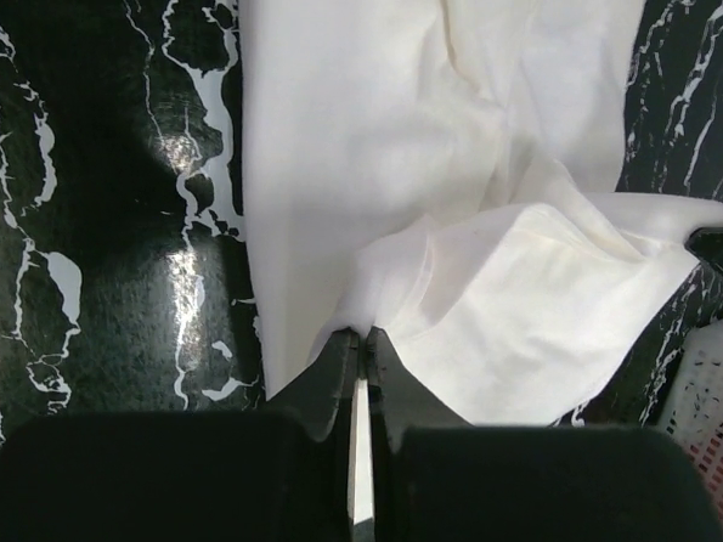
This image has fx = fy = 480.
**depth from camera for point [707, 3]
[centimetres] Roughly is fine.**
The depth is 29cm.

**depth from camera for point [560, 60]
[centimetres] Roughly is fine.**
The depth is 23cm.

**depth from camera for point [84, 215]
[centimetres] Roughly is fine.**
The depth is 16cm.

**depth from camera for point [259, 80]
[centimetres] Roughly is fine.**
The depth is 16cm.

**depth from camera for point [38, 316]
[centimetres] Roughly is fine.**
The depth is 16cm.

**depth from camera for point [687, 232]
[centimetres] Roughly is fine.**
The depth is 23cm.

